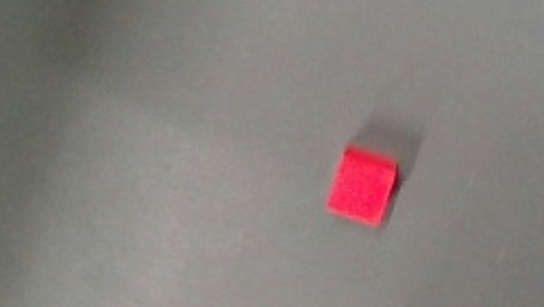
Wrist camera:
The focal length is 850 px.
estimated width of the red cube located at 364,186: 37 mm
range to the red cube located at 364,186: 556 mm
